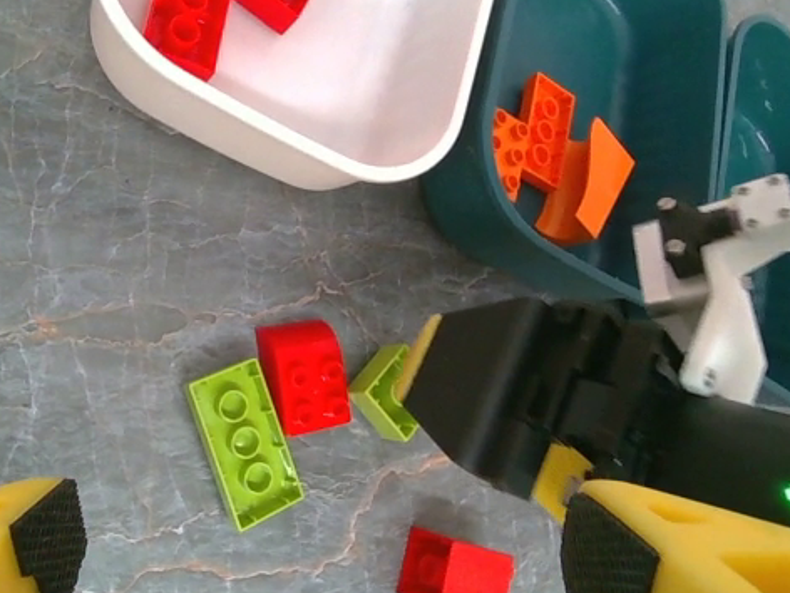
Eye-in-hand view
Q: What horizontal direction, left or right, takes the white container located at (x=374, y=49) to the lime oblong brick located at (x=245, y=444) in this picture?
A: left
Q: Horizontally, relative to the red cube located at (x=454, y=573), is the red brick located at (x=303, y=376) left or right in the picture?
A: left
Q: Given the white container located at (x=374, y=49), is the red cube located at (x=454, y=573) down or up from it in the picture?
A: down
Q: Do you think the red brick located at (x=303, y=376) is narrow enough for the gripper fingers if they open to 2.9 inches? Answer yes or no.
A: yes
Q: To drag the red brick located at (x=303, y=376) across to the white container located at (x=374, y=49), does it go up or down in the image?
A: up
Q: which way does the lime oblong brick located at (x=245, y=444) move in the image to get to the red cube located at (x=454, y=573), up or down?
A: down
